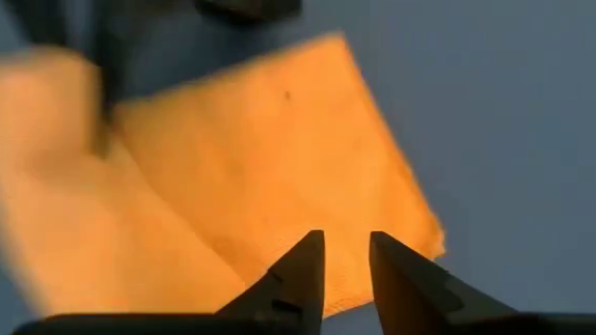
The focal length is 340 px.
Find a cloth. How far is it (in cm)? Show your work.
Position in the image: (254, 157)
Edge pixels: (17, 278), (399, 151)
Size in the image = sqrt((399 - 17)**2 + (278 - 151)**2) = 403 px
Real size ~ 21.8 cm
Distance from the camera = focal length * real size / size in the image = 340 * 21.8 / 403 = 18.4 cm
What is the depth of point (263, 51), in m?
0.212
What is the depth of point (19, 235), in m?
0.174
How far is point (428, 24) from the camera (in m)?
0.239
